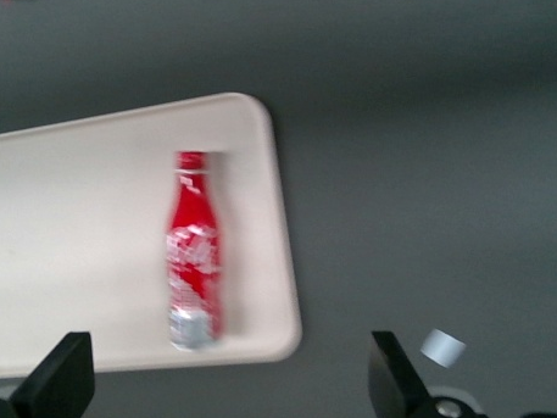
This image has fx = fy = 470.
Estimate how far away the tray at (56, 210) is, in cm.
50.3
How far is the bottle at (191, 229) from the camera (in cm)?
48.0
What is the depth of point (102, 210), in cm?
50.4
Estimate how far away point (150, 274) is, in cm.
49.7
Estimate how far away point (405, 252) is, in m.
0.45
